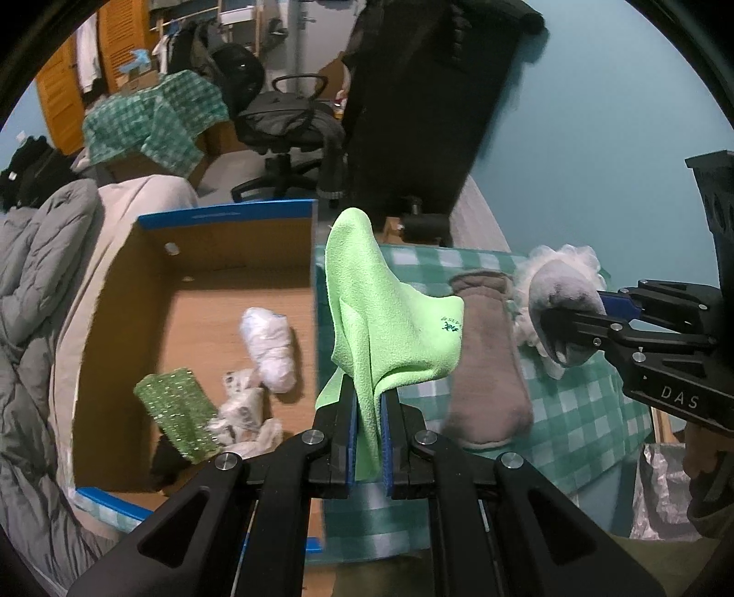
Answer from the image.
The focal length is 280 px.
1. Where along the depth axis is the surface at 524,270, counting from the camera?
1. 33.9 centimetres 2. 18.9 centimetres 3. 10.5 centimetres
1.
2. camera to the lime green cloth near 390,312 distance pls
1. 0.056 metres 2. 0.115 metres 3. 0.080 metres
2.
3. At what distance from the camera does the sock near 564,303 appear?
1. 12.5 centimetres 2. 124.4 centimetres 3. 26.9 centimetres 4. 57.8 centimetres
1.
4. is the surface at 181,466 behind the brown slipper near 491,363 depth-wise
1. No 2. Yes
1.
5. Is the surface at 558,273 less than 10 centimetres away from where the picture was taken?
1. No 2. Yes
1.
